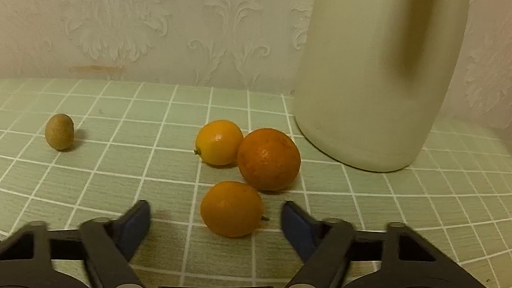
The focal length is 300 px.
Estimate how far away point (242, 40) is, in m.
0.307
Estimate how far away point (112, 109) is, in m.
0.268
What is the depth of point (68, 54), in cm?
32.6
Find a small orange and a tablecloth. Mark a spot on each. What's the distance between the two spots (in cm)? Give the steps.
Small orange: pixel (231, 209), depth ≈ 15.4 cm
Tablecloth: pixel (19, 178), depth ≈ 18.6 cm
Gap across the image ≈ 15.6 cm
Depth gap = 18.6 - 15.4 = 3.2 cm
Distance = sqrt(gap across the image^2 + depth gap^2) = sqrt(15.6^2 + 3.2^2) = 15.9 cm
